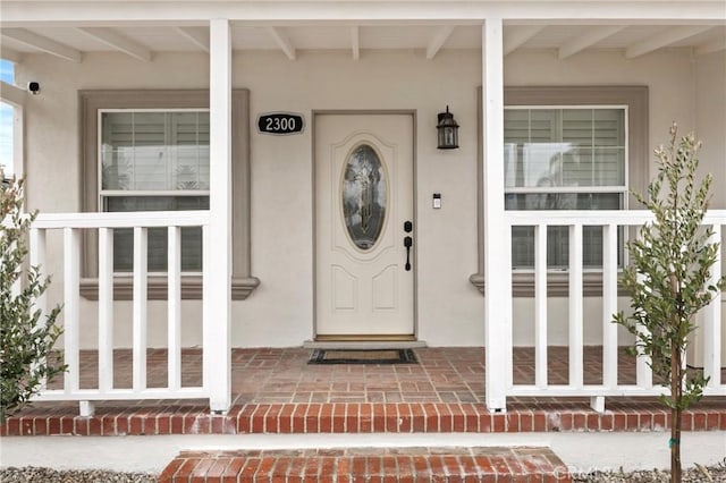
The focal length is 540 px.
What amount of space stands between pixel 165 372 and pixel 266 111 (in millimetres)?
2282

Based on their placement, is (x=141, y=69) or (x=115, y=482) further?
(x=141, y=69)

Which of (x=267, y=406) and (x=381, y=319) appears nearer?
(x=267, y=406)

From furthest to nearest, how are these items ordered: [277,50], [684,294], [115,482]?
[277,50] → [115,482] → [684,294]

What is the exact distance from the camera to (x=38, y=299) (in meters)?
2.94

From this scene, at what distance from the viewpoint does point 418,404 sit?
305 cm

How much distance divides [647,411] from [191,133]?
3.95 m

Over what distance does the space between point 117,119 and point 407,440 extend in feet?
11.9

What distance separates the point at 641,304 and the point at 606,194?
2.42 meters

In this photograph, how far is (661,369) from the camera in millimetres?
2531

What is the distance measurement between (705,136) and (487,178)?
262 cm

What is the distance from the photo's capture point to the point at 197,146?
4629mm

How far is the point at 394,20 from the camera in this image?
3.02 m

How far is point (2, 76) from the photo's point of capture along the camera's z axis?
15.5ft

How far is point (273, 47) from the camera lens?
4504 mm

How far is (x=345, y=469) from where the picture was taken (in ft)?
8.82

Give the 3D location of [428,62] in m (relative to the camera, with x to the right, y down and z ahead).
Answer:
(0.56, -1.54, 4.60)

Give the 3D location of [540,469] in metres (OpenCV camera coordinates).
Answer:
(0.89, 1.14, 2.68)

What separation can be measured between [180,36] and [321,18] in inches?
69.0

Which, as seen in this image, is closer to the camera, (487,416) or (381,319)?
(487,416)

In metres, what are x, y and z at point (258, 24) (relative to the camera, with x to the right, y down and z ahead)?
(-0.60, -1.24, 3.05)

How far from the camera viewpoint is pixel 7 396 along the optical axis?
2568mm

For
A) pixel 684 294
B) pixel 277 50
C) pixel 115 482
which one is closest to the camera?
pixel 684 294
